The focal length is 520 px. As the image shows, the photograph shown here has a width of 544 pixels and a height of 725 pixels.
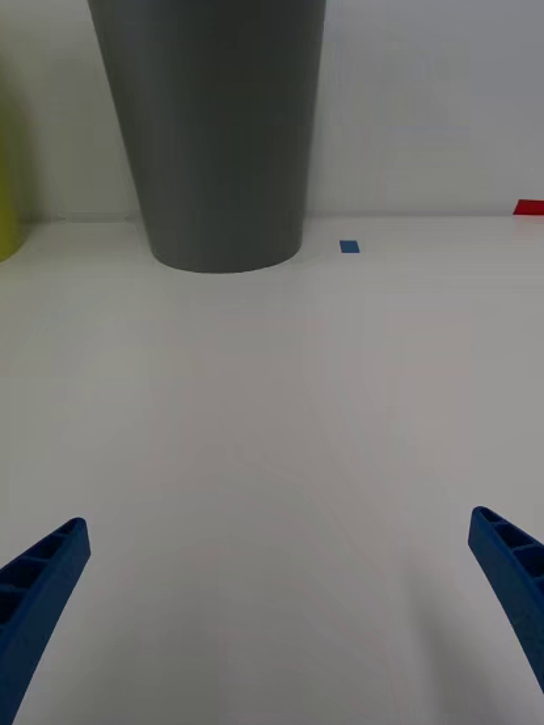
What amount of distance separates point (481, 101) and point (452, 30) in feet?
0.258

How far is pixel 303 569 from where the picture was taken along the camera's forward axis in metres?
0.212

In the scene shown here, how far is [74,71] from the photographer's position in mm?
548

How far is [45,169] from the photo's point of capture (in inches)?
23.77

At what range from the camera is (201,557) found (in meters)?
0.218

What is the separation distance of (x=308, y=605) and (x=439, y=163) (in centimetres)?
54.9

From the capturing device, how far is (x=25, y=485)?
0.256 m

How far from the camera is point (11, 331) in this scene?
395 mm

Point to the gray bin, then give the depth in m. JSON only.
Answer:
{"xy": [209, 117], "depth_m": 0.405}

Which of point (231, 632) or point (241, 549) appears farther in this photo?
point (241, 549)

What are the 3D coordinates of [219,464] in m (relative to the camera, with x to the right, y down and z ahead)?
(-0.027, 0.053, 0.267)

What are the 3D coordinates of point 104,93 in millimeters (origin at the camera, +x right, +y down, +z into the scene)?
(-180, -289, 561)

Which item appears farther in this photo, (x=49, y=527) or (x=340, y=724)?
(x=49, y=527)

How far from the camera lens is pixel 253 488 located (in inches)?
9.93

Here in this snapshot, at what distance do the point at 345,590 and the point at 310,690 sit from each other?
41 mm

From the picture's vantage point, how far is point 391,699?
0.554 ft

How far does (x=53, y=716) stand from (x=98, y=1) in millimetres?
442

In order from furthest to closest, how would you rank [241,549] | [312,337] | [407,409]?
1. [312,337]
2. [407,409]
3. [241,549]
